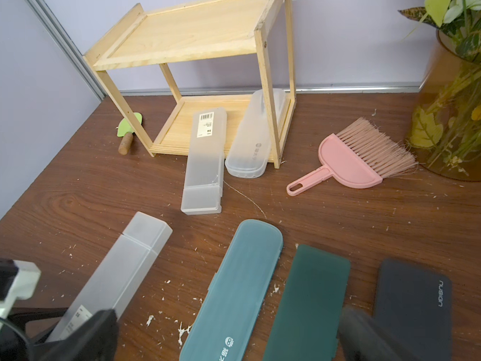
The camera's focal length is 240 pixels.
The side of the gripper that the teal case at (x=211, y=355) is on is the left.
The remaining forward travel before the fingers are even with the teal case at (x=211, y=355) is 12.2 cm.
